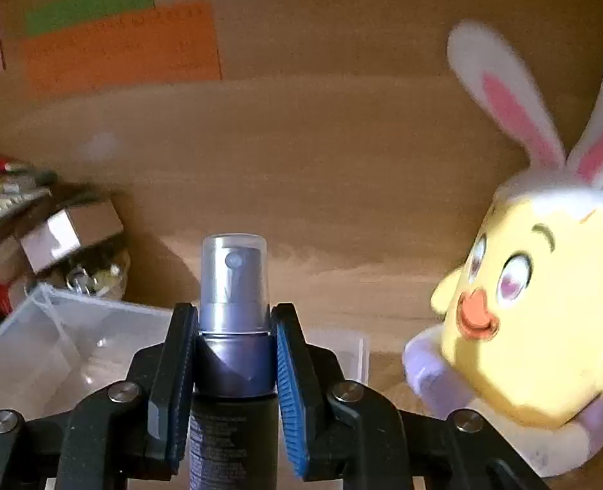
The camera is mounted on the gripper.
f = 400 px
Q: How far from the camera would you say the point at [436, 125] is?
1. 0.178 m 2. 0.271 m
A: 2
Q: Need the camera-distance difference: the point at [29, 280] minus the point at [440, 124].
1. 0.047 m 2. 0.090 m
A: 1
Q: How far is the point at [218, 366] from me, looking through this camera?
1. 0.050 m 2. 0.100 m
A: 2
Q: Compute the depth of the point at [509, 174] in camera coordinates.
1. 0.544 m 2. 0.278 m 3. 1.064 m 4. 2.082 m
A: 2
